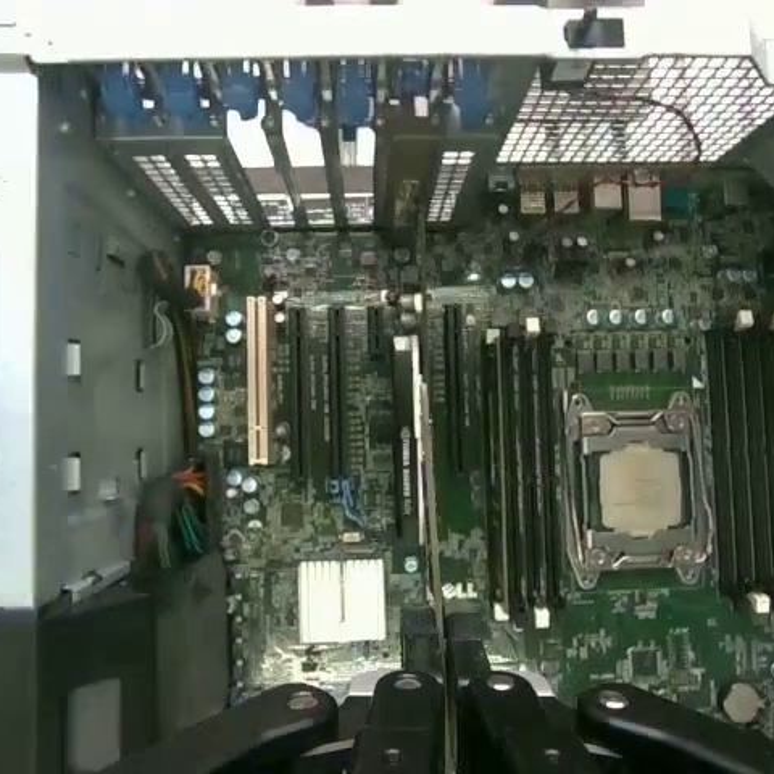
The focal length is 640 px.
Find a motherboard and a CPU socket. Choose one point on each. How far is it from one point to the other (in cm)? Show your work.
Motherboard: pixel (303, 665), depth ≈ 32.8 cm
CPU socket: pixel (637, 486), depth ≈ 33.5 cm
Gap across the image ≈ 19.7 cm
Depth gap = 33.5 - 32.8 = 0.7 cm
Straight-line distance = √(gap across the image² + depth gap²) = √(19.7² + 0.7²) = 19.7 cm
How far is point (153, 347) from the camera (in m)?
0.295
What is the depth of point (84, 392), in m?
0.224
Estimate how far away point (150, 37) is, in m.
0.192
